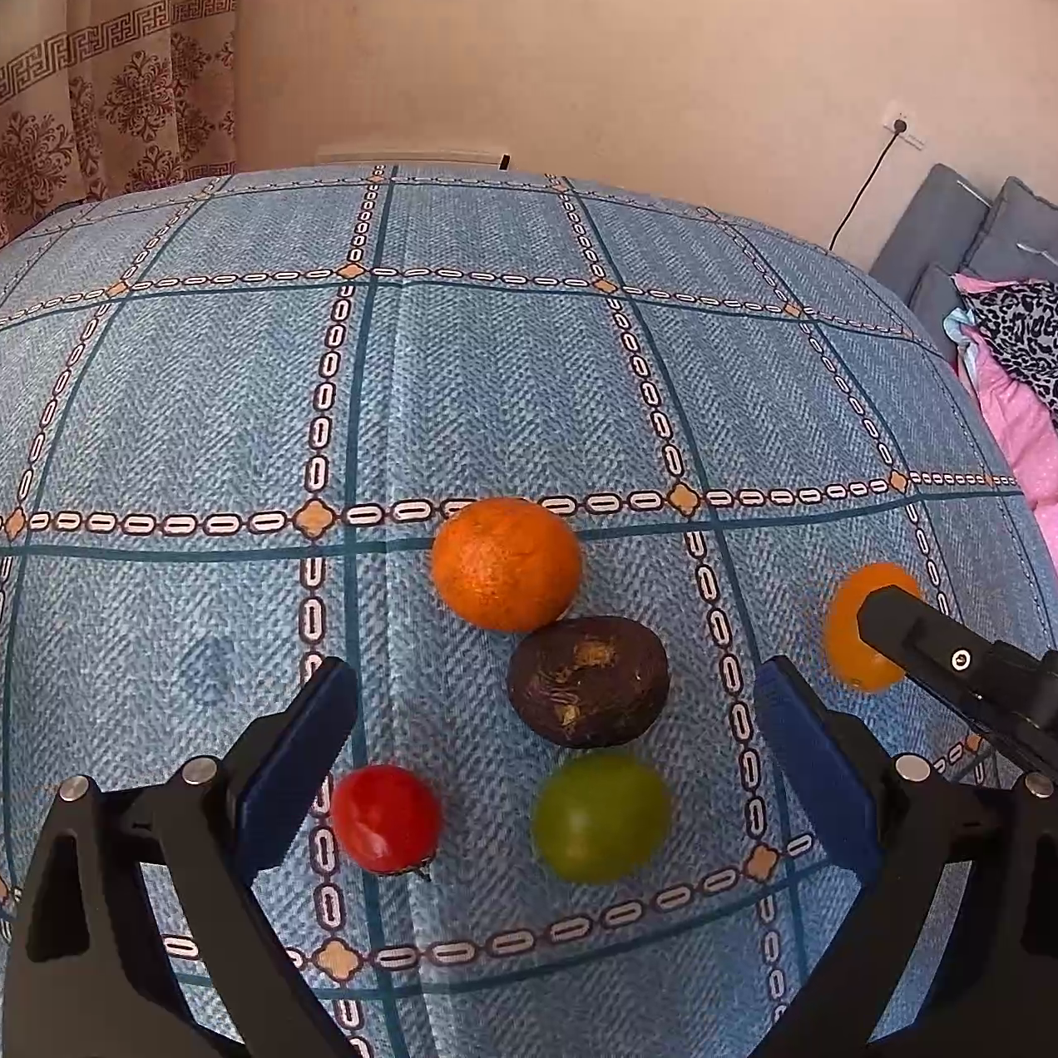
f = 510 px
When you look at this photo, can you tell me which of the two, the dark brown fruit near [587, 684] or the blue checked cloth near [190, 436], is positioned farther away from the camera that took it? blue checked cloth
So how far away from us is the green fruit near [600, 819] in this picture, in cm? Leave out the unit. 9.9
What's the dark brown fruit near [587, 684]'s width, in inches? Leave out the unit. 1.6
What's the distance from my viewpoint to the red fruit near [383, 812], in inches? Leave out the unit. 3.8
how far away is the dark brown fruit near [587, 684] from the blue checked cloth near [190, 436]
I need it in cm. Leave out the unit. 15.7
